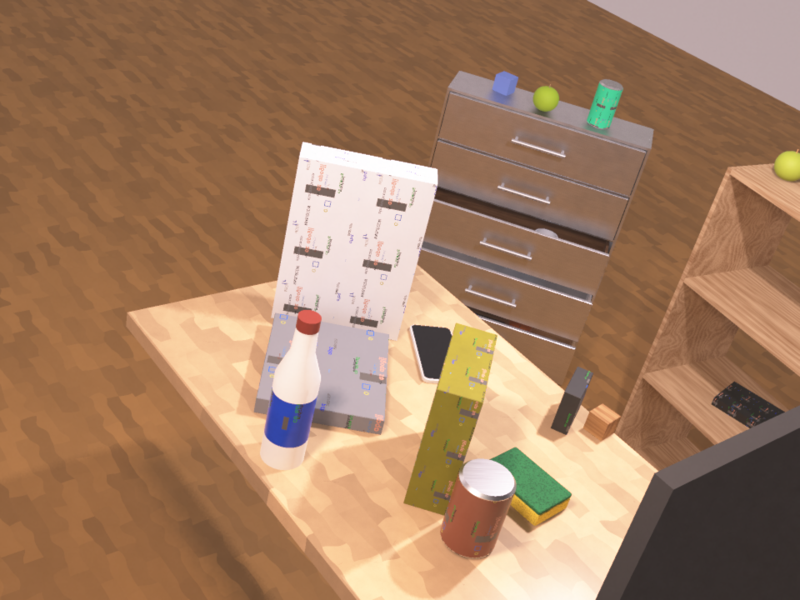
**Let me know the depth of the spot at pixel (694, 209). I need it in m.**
4.33

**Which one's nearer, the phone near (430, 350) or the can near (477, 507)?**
can

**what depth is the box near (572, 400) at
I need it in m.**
1.54

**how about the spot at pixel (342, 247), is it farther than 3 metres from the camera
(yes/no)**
no

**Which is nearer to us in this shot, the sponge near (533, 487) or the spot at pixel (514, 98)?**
sponge near (533, 487)

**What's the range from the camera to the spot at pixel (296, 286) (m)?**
1.62

